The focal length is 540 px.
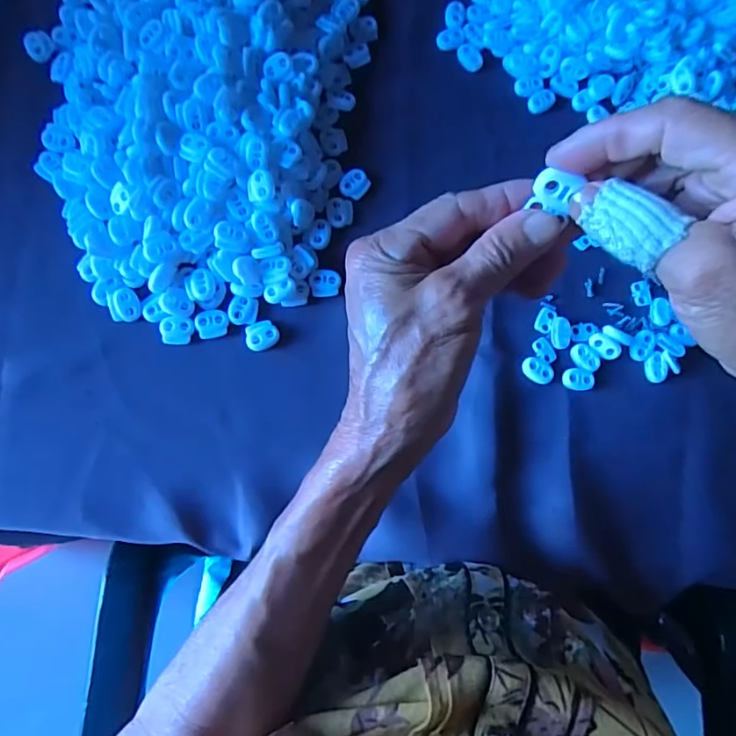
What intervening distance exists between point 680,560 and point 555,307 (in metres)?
0.19

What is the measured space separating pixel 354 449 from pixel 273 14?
0.33 metres

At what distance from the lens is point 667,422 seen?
0.38 metres

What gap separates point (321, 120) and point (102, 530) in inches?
12.43

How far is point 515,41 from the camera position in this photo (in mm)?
411

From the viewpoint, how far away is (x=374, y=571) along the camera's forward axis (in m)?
0.36

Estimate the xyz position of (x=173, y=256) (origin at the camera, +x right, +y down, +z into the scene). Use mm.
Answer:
(-127, -73, 355)

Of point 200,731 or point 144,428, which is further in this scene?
point 144,428

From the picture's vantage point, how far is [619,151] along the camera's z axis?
7.32 inches

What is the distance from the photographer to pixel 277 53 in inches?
14.57

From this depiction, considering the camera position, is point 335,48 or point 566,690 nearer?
point 566,690

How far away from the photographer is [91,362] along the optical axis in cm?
35.9

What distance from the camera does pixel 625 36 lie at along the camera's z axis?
15.77 inches

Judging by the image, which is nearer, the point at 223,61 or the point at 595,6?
the point at 223,61

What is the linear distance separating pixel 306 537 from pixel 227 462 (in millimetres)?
142

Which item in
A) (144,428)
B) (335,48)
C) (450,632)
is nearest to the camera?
(450,632)

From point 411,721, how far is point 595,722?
3.79 inches

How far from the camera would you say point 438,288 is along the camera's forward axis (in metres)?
0.20

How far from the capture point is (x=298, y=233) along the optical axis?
1.241 feet

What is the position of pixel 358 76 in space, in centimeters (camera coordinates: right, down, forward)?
(-0.7, -22.0, 41.0)

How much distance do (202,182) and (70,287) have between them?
0.368 ft

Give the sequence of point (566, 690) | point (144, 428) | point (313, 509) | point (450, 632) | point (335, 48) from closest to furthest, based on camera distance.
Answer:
point (313, 509)
point (566, 690)
point (450, 632)
point (144, 428)
point (335, 48)

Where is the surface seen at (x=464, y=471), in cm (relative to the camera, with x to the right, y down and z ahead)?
(6.4, 6.9, 36.1)
